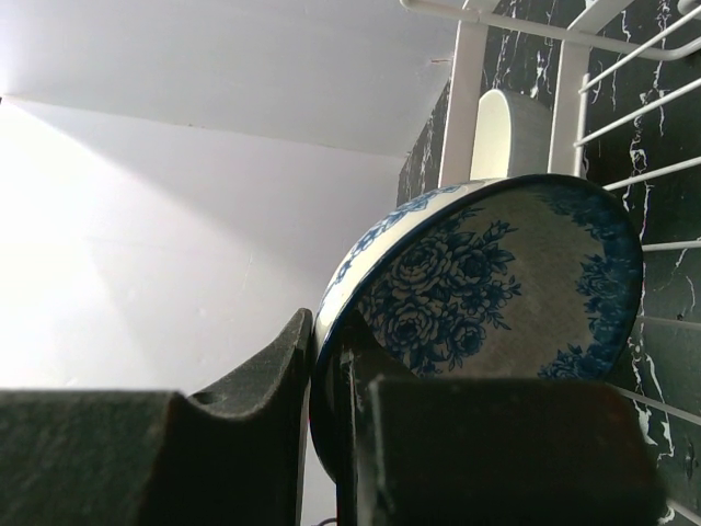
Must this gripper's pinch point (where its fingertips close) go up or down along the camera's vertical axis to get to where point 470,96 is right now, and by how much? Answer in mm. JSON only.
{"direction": "up", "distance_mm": 96}

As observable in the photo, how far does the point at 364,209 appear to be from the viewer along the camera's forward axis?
1020 millimetres

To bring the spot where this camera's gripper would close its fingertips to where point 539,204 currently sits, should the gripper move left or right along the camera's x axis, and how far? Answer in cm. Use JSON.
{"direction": "right", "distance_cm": 7.0}

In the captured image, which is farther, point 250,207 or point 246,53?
point 250,207

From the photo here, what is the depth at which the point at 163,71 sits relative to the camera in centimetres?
80.6

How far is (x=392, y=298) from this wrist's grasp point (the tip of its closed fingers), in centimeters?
2.5

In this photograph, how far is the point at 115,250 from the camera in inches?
38.03

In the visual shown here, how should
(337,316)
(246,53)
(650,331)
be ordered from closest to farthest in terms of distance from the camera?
(337,316) → (650,331) → (246,53)

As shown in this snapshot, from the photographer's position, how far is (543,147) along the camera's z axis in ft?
0.783

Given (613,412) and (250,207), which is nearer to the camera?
(613,412)

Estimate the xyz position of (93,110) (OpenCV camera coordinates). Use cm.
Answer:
(-59.6, -36.3, 98.6)

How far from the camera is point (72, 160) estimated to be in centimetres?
97.8

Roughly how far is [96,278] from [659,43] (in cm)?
104.5

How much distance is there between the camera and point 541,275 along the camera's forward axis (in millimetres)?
162

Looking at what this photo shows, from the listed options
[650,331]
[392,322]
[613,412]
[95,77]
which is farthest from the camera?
[95,77]

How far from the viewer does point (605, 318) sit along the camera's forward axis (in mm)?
158

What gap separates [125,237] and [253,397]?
1.031 meters

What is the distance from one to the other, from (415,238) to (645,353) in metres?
0.163

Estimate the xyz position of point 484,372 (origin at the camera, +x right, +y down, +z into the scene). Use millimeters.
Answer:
(53, 42, 171)

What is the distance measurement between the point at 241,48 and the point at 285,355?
0.745 m

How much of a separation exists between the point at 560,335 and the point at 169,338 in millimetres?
934

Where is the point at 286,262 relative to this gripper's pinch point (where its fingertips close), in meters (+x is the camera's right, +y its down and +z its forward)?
(-0.141, -0.027, 0.842)

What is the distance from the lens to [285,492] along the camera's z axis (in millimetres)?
78

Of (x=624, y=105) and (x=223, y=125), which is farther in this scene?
(x=223, y=125)

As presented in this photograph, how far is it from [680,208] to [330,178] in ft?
2.863

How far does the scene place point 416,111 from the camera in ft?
2.685

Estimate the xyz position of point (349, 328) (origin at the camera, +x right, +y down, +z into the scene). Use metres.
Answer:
(0.000, 0.016, 0.116)
